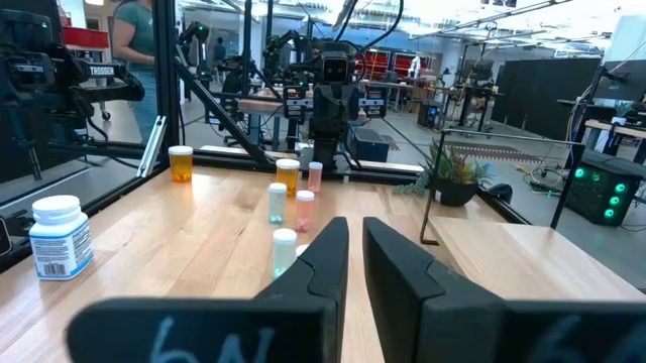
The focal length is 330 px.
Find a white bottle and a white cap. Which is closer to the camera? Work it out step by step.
White bottle: at (59, 232), depth: about 33.7 cm
White cap: at (304, 195), depth: about 49.7 cm
Comparison: 33.7 < 49.7
Closer: white bottle
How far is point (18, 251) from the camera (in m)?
0.388
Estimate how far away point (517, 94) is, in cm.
462.4
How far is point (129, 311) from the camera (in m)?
0.035
